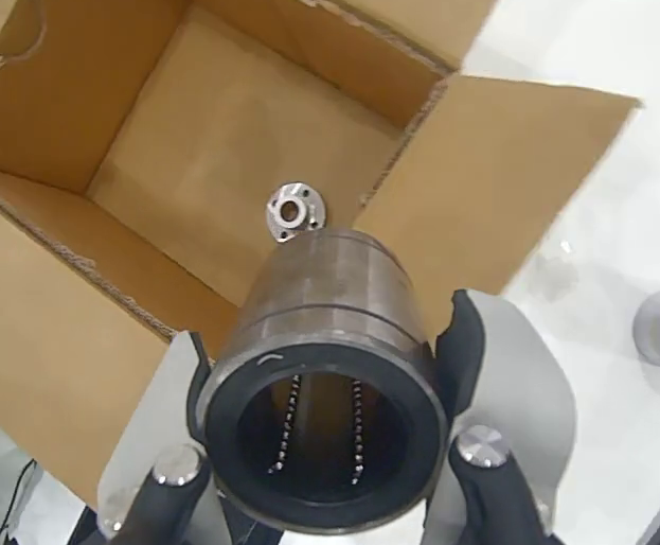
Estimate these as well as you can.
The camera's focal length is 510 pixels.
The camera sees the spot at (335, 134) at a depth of 18.6 in.
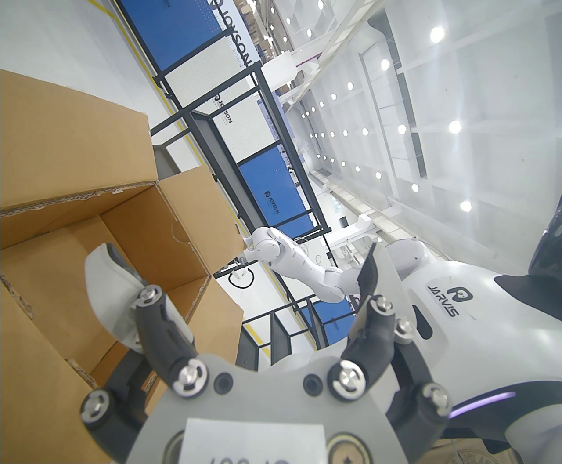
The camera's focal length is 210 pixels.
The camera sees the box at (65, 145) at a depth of 8.5 in.
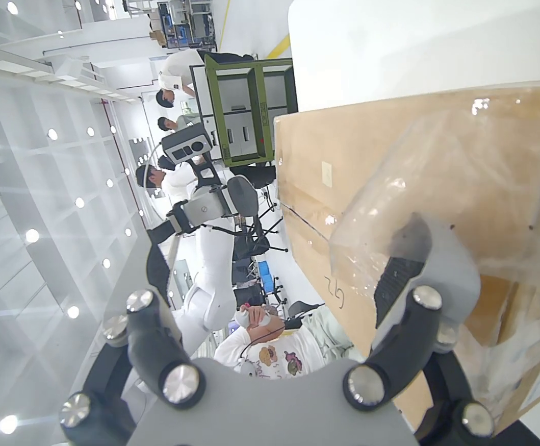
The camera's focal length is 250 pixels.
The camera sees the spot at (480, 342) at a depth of 3.8 in.
